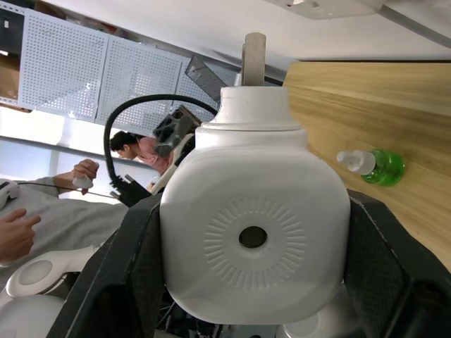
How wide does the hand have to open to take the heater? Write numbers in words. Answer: fifty-five millimetres
